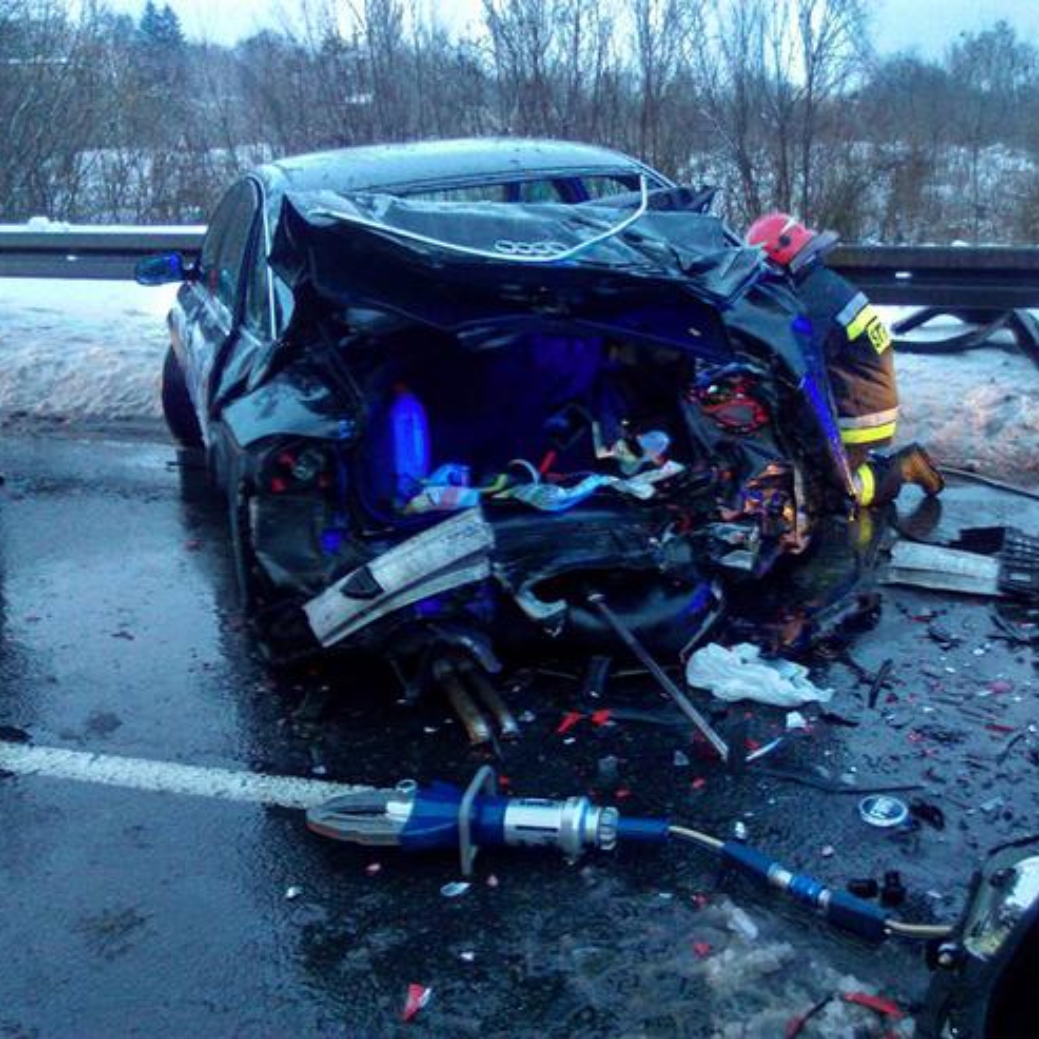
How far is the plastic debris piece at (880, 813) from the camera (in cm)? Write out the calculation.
Edge pixels: (857, 811), (910, 811)
Real size ≈ 15.3 cm
Size in the image = 910 − 857 = 53 px
Focal length ≈ 1200 px
Distance = focal length × real size / size in the image = 1200 × 15.3 / 53 = 346.4 cm
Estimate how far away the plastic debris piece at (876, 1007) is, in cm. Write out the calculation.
Edge pixels: (844, 993), (904, 1016)
Real size ≈ 14.7 cm
Size in the image = √((904 − 844)² + (1016 − 993)²) = 64 px
Distance = focal length × real size / size in the image = 1200 × 14.7 / 64 = 275.6 cm
